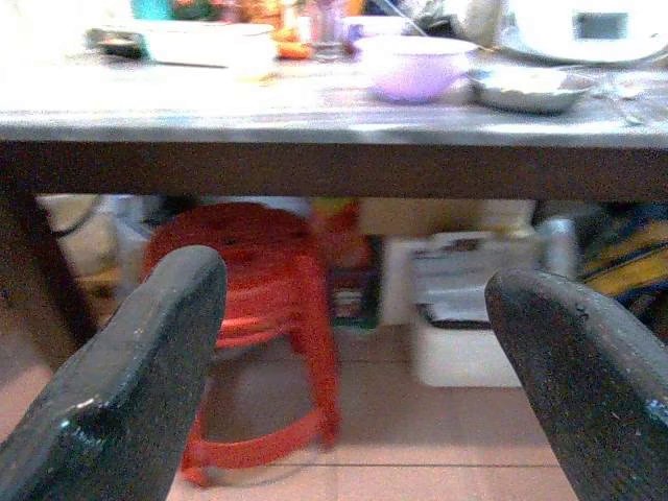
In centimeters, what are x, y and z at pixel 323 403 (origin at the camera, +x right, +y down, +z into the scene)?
(-3.4, 31.4, 86.6)

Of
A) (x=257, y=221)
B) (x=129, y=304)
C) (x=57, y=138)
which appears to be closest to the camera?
(x=129, y=304)

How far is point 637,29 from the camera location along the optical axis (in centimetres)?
81.5

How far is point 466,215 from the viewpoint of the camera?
0.930 metres

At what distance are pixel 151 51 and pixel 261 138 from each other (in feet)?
1.567

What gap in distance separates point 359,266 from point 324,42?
1.756 feet

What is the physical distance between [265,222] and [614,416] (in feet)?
2.508

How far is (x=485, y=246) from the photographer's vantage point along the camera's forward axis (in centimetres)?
92.8

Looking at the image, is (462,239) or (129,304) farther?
(462,239)

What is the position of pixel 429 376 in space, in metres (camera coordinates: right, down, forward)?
(0.227, 0.319, 1.071)

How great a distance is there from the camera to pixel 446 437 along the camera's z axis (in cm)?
96.7

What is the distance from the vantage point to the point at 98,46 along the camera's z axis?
786 millimetres

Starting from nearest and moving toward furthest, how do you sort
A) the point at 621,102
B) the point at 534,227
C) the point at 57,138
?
the point at 57,138
the point at 621,102
the point at 534,227

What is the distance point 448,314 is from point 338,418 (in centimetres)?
33.2

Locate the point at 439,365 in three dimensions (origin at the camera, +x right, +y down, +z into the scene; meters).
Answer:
(0.248, 0.287, 1.047)

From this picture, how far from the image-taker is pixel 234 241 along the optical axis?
0.766 metres

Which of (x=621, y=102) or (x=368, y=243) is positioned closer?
(x=621, y=102)

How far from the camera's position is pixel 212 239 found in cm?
76.6

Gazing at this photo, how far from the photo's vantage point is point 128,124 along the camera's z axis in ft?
1.503

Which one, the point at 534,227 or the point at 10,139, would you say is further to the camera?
the point at 534,227

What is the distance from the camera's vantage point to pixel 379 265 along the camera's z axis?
108.2cm

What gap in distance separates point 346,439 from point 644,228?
75.7cm

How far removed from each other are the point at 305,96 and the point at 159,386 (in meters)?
0.579
